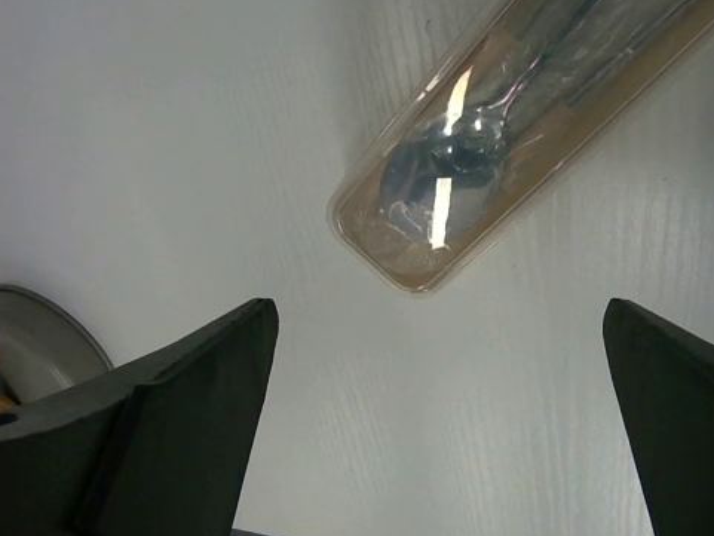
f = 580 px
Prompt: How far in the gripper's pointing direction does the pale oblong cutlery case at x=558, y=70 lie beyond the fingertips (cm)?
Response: 6.9 centimeters

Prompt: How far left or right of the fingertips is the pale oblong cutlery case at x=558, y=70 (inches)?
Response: right by 1.4 inches

